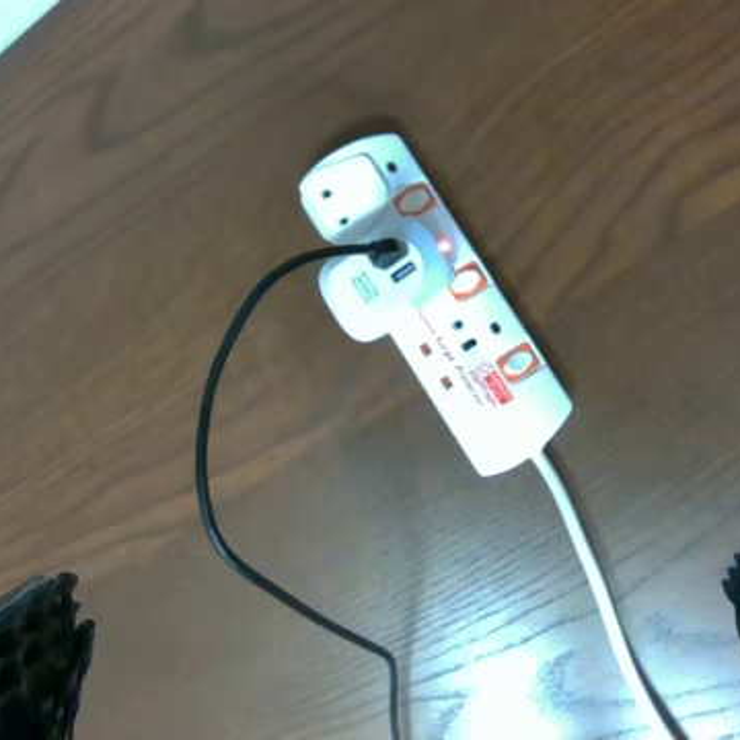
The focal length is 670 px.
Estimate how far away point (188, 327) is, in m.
0.44
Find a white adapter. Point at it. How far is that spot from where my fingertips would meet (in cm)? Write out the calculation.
Where the fingertips would meet: at (381, 611), depth ≈ 9.5 cm
White adapter: at (426, 299), depth ≈ 35.5 cm
Forward = object depth - fingertip depth = 35.5 - 9.5 = 26.0 cm
Right of the fingertips ≈ 2.4 cm
Down from the fingertips ≈ -7.1 cm
Total distance = √(forward² + right² + down²) = √(26.0² + 2.4² + (-7.1)²) = 27.1 cm
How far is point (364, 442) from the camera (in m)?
0.42
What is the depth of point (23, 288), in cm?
46.9
